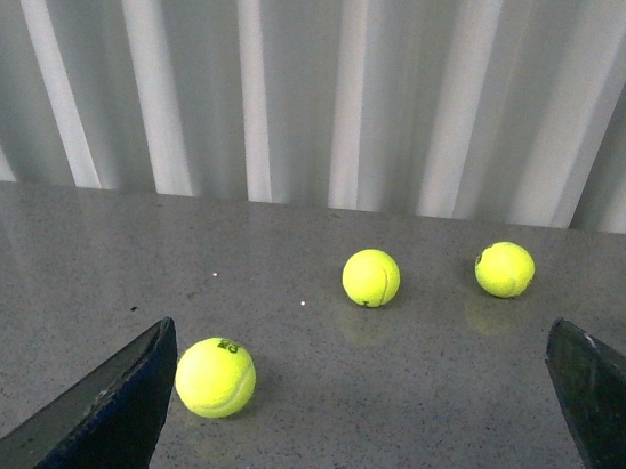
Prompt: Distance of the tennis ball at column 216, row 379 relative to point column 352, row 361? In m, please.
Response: ~0.151 m

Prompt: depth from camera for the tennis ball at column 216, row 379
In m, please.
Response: ~0.365 m

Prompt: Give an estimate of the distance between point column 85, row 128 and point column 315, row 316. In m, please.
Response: ~0.473 m

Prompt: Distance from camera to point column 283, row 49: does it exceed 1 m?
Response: No

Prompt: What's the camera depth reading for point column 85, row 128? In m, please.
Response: ~0.701 m

